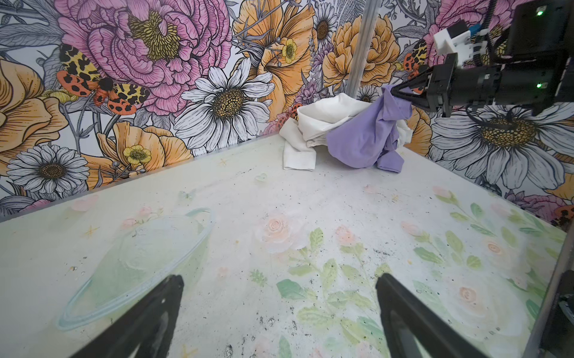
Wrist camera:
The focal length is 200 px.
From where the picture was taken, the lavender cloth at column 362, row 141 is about 20.4 inches away.
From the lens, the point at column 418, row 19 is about 25.2 inches away.
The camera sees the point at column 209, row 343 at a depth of 11.6 inches.
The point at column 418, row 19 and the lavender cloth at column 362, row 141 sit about 18.1 inches from each other.
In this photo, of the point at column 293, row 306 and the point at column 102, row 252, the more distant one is the point at column 102, row 252.
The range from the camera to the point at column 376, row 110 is 18.6 inches.
